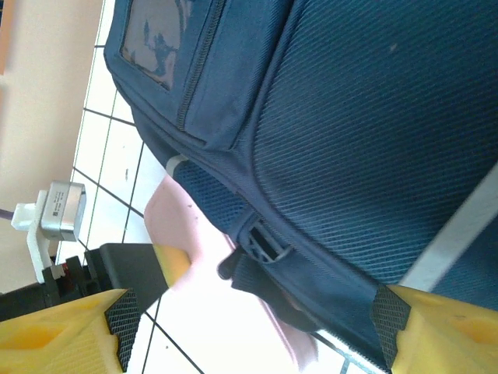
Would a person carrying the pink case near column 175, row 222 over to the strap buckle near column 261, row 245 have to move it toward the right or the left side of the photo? right
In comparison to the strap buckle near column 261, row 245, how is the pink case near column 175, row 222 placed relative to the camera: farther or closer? farther
